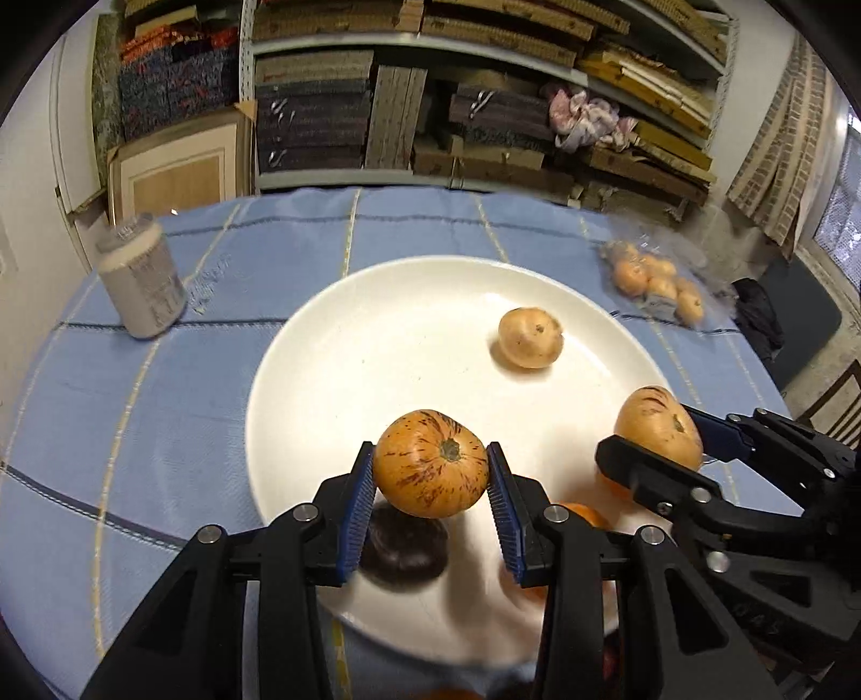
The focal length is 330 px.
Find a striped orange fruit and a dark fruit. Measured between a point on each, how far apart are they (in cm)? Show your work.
Striped orange fruit: pixel (431, 470), depth: about 9.8 cm
Dark fruit: pixel (403, 546), depth: about 11.5 cm
Difference across the image: about 4.0 cm
Depth difference = 11.5 - 9.8 = 1.7 cm
Distance = sqrt(difference across the image^2 + depth difference^2) = sqrt(4.0^2 + 1.7^2) = 4.3 cm
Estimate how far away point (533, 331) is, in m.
0.202
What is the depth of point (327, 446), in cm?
16.3
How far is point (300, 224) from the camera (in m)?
0.319
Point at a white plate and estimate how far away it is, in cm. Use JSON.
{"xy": [301, 377], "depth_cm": 17.3}
